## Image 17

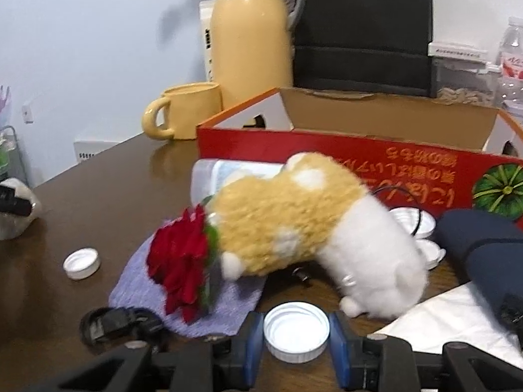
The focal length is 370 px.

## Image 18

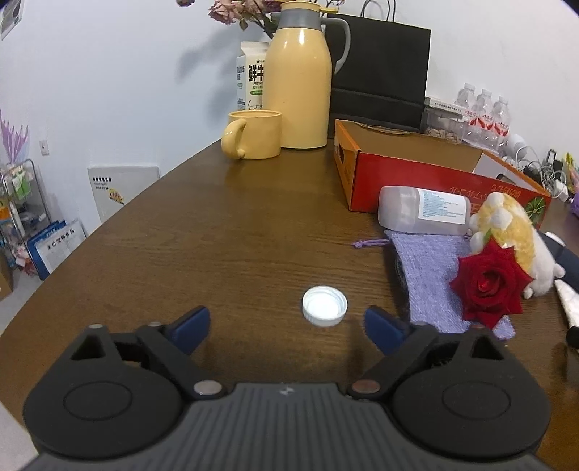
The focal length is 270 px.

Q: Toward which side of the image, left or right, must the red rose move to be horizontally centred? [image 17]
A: Right
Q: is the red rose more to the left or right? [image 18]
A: Right
